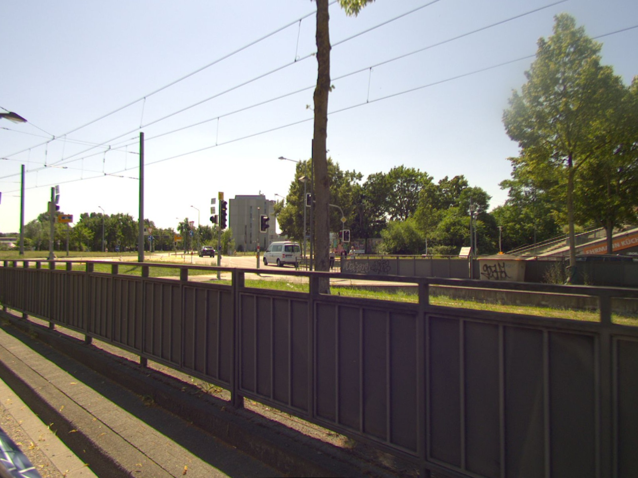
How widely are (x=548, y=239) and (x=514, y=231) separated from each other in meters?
12.5

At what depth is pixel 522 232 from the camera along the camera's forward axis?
63316 millimetres

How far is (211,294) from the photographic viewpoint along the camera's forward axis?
11751 millimetres

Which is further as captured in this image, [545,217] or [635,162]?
[545,217]

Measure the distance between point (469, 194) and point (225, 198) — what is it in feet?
186

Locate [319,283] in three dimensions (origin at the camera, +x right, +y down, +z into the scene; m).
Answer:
(0.03, 1.62, 14.77)

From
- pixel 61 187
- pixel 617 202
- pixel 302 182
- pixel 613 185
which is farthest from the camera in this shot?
pixel 302 182

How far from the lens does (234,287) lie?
13750mm

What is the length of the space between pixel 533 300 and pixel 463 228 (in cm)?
5592

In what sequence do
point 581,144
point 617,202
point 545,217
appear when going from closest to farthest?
point 581,144 → point 617,202 → point 545,217

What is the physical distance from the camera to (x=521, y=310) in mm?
9270

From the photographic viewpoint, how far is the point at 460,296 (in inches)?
442

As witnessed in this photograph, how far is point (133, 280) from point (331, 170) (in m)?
27.7

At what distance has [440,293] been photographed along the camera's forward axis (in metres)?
11.6

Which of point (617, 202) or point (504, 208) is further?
point (504, 208)

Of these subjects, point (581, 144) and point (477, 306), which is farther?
point (581, 144)

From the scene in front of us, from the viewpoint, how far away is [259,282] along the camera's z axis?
1615cm

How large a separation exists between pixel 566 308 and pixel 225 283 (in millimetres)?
11316

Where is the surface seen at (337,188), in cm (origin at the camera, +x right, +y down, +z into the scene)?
(200, -548, 4439)

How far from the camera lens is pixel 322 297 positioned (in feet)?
38.5

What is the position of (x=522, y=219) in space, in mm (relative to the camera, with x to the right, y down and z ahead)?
(31015, -2858, 61481)

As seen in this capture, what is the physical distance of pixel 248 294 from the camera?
1200 cm

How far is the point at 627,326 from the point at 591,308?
6.97ft
